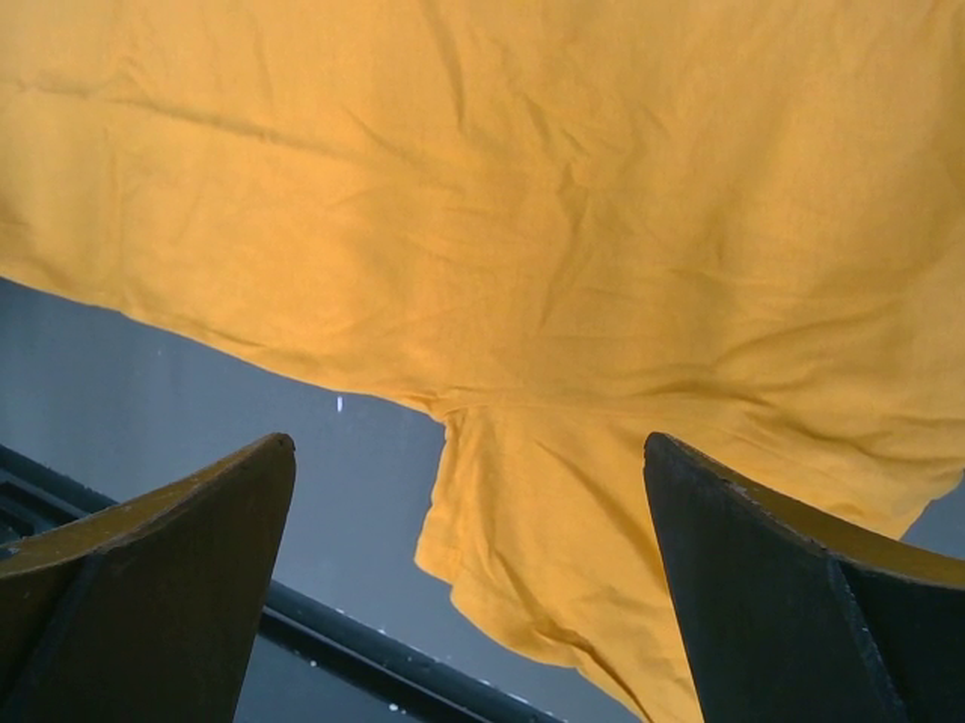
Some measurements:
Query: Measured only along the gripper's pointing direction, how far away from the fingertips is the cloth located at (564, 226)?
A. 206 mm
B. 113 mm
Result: B.
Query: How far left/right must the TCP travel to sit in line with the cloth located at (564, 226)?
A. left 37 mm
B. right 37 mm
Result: B.
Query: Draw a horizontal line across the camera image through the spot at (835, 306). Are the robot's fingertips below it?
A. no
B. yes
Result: B.
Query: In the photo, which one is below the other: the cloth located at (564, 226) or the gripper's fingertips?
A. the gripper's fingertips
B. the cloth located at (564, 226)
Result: A.
